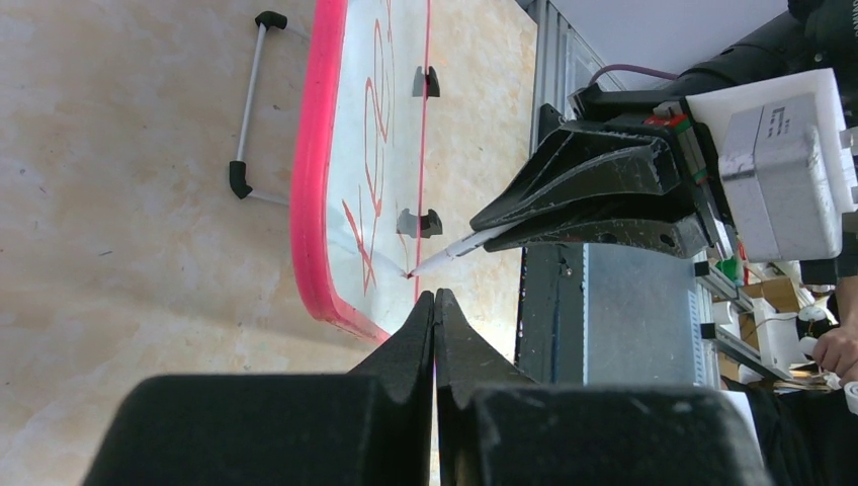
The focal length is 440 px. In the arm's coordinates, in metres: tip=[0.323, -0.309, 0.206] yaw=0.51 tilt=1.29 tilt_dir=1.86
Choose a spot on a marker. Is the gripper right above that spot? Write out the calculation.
Marker: at (472, 242)
Spot straight below the gripper: (259, 348)
Gap right in the image ≈ 0.082 m
Gap up in the image ≈ 0.060 m
Image right, in the arm's axes = (cos(yaw), sin(yaw)) = (cos(0.51), sin(0.51)) = (0.873, 0.488)
Image up, in the arm's axes = (-sin(yaw), cos(yaw)) = (-0.488, 0.873)
Move = gap right × image right + gap up × image up = 0.082 × (0.873, 0.488) + 0.060 × (-0.488, 0.873) = (0.042, 0.092) m
New position = tip + move = (0.323, -0.309) + (0.042, 0.092) = (0.365, -0.217) m
Length of the move = √(0.042² + 0.092²) = 0.101 m
Lined up (within 0.02 m)? 0.101 ≥ 0.02, so no
